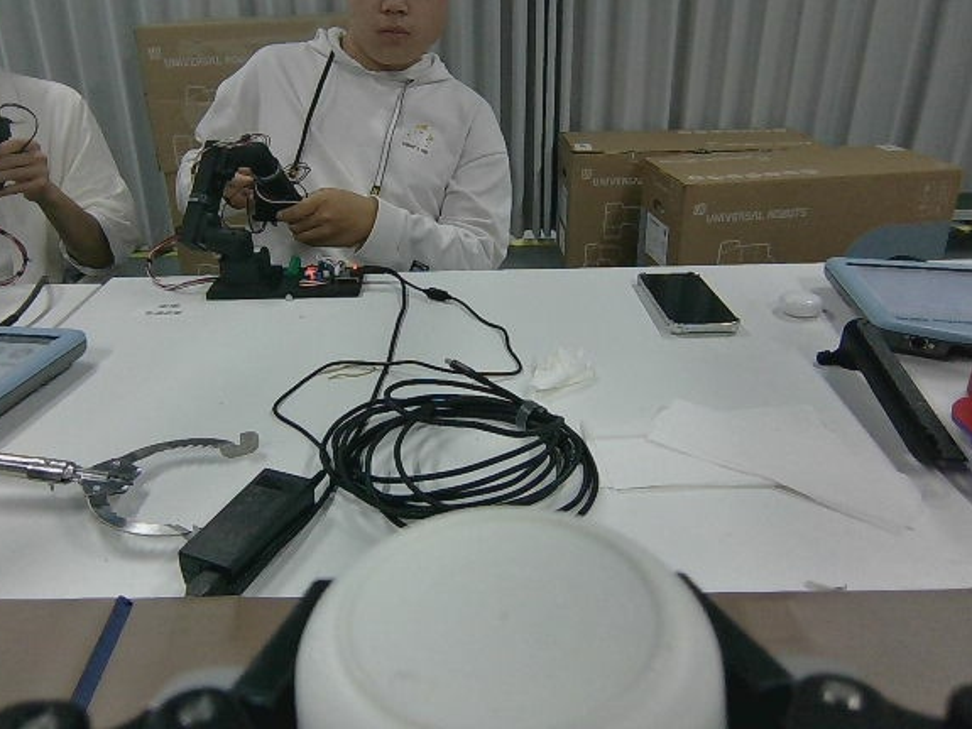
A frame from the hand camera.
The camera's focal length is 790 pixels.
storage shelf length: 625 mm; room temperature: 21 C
Q: Is 2 centimetres more than the distance from the fingertips to the spot at [509, 618]? True or false?
A: false
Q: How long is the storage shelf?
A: The storage shelf is 625 mm long.
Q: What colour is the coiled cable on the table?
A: The coiled cable is black.
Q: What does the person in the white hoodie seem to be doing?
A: They seem to be handling or adjusting a small black robotic arm on the table.
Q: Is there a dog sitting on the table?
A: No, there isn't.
